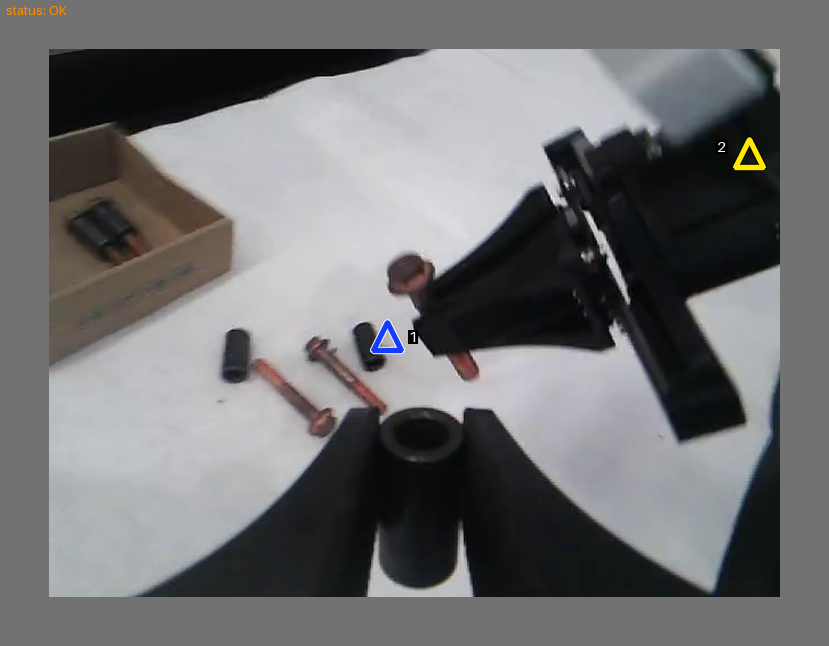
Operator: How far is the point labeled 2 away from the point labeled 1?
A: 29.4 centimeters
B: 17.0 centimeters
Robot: A
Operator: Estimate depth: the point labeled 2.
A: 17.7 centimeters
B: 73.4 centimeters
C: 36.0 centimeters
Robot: A
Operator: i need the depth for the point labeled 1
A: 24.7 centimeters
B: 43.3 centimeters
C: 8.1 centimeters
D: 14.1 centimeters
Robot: B
